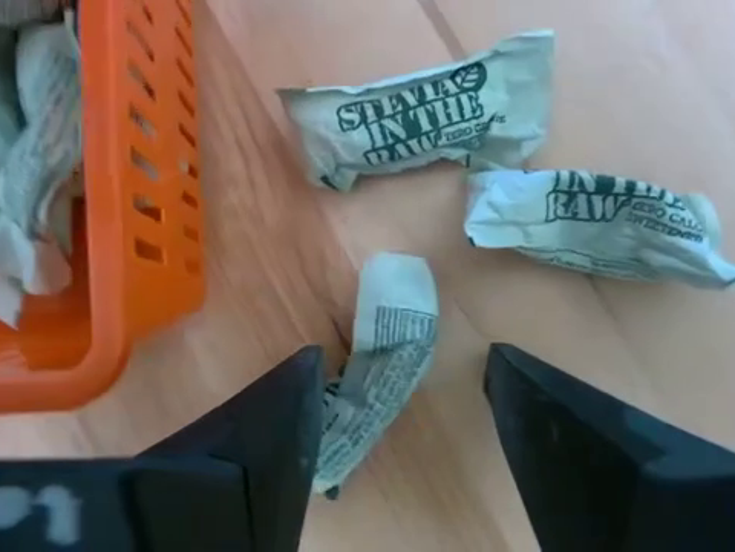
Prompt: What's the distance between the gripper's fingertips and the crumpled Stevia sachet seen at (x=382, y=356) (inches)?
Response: 0.4

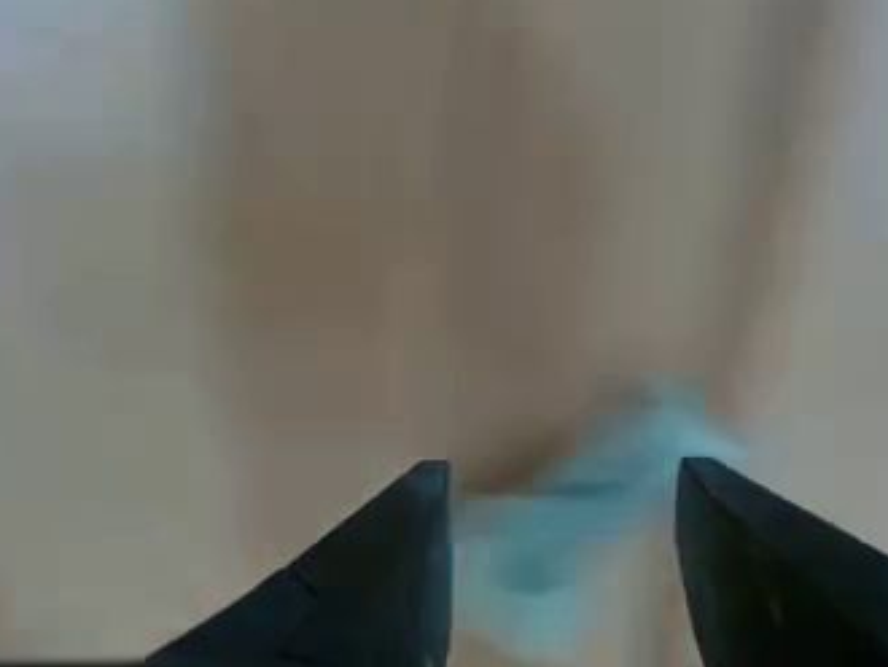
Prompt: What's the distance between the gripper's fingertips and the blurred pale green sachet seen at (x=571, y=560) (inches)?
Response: 2.9

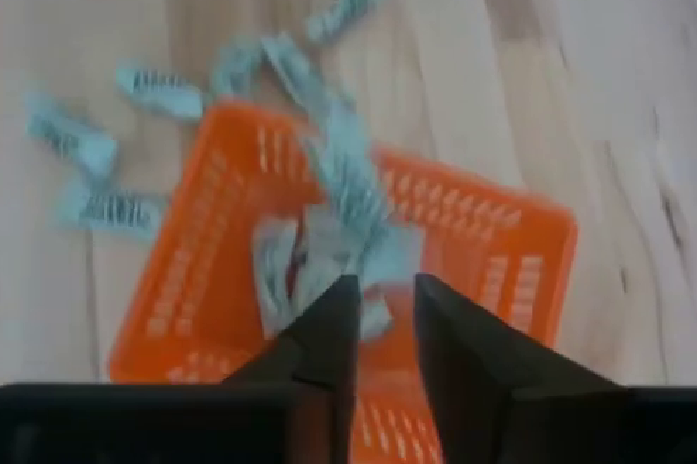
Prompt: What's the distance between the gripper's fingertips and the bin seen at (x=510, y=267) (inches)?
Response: 4.7

